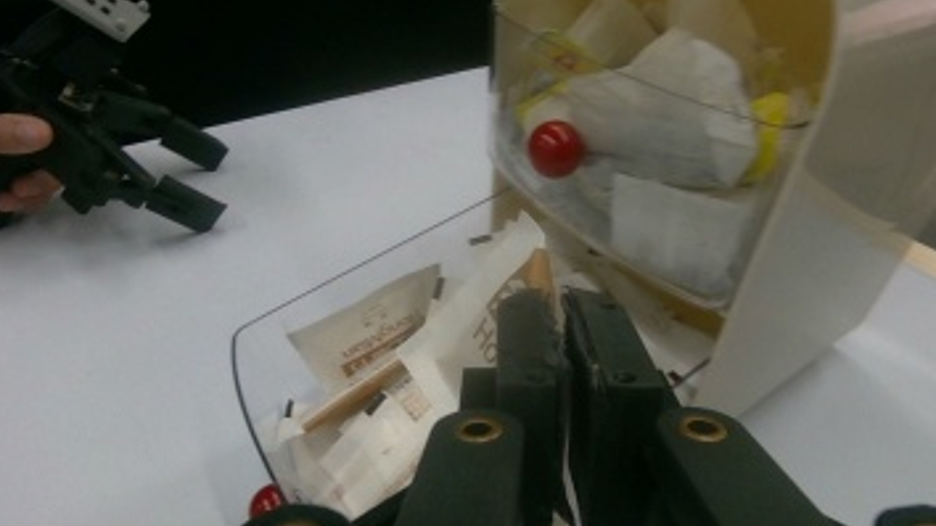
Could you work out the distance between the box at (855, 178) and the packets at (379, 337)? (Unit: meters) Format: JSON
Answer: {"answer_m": 0.183}
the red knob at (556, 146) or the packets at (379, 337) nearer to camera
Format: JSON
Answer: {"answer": "red knob"}
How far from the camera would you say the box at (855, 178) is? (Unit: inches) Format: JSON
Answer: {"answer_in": 6.6}
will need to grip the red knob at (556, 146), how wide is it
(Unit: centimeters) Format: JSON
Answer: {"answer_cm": 1.6}
